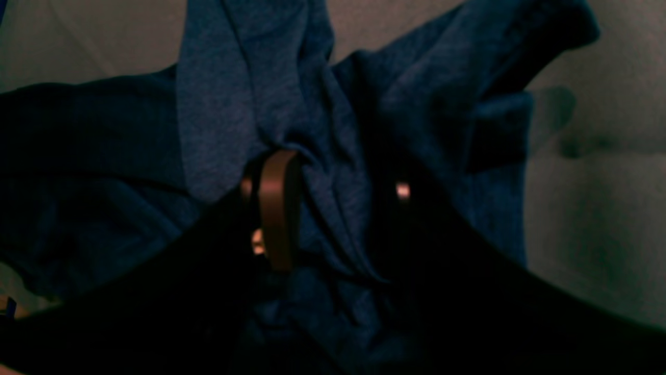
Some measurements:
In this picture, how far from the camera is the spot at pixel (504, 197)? The spot at pixel (504, 197) sits about 4.2 in away.
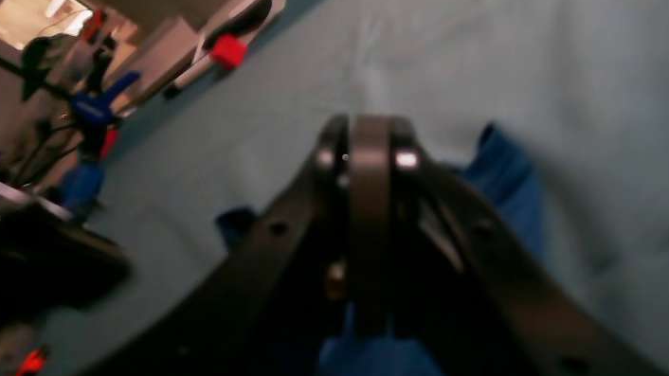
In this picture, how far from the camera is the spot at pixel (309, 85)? The spot at pixel (309, 85) sits about 18.8 in away.
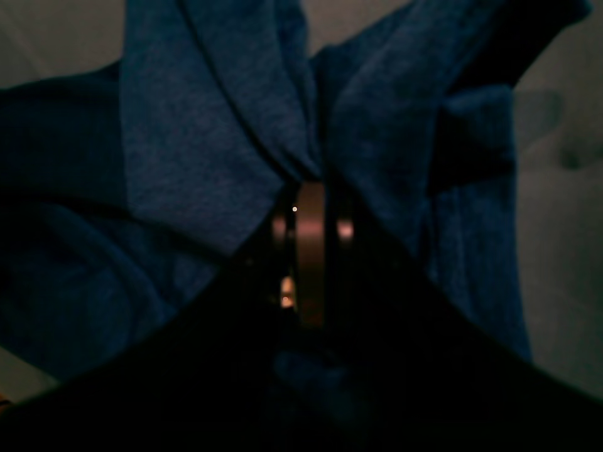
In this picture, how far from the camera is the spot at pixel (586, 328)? The spot at pixel (586, 328) sits about 4.2 in away.
